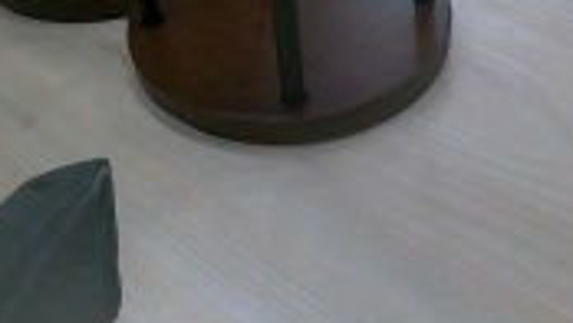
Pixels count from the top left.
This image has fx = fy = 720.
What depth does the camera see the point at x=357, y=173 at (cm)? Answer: 20.0
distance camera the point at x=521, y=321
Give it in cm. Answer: 16.4
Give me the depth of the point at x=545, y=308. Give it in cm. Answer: 16.5
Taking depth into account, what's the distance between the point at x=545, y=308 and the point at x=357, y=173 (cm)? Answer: 6.2
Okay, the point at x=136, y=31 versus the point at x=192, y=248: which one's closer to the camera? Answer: point at x=192, y=248
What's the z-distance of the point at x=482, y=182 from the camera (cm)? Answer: 19.3
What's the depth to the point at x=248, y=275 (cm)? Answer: 18.0
